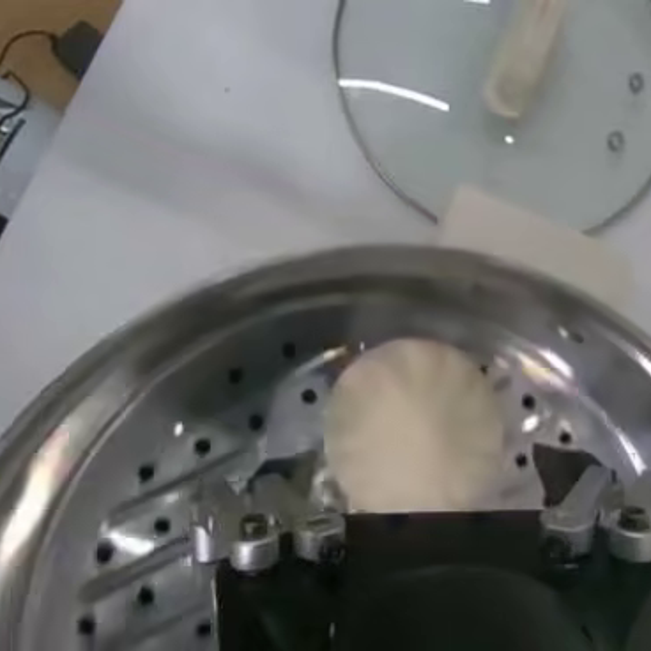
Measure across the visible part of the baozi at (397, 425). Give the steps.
True span ~ 7.2 cm
Edges: (325, 428), (502, 421)
Span in the image = sqrt((502 - 325)**2 + (428 - 421)**2) = 177 px
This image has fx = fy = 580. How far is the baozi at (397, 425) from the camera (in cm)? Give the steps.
Distance from the camera = focal length * true span / span in the image = 580 * 7.2 / 177 = 23.6 cm
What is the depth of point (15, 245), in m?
0.38
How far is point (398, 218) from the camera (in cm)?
42.4
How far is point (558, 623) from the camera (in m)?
0.12
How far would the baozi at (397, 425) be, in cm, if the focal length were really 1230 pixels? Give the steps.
Distance from the camera = focal length * true span / span in the image = 1230 * 7.2 / 177 = 50.0 cm
